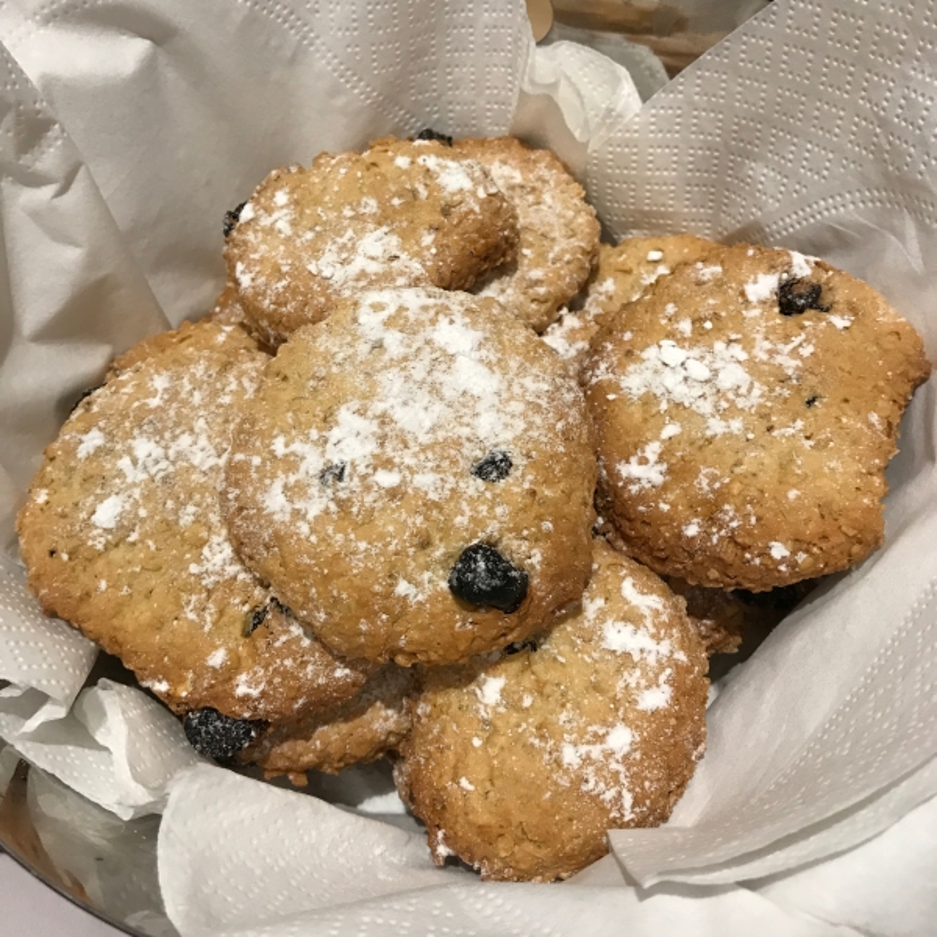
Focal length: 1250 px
2 cm: is the raisin seen at (488,580) wider than that? (yes/no)
no
